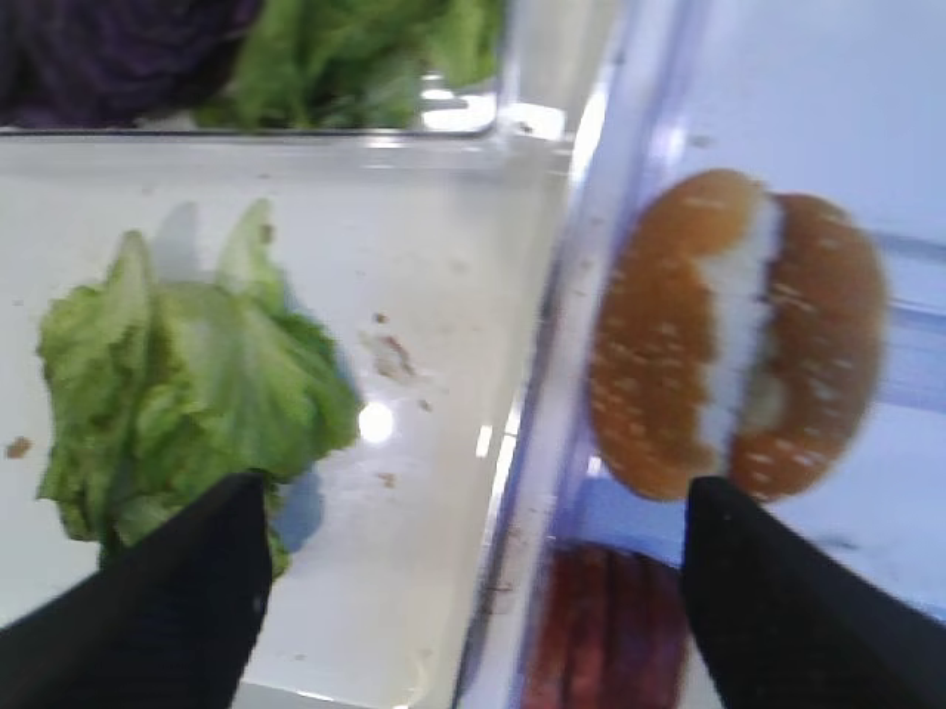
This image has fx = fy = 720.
Input: If the robot turned its wrist camera as little as possible so that the cabbage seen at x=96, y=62 just slipped out of view, would it turn left or right?
Output: right
Input: After mirroring the image left-to-right, which would appear higher, the cabbage or the lettuce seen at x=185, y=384?
Output: the cabbage
Input: Want the cabbage farther from the image centre? Push it from which side, left or right?
Output: right
Input: If you were aiming the camera, would you swing it left or right to put the lettuce dead centre?
Output: left
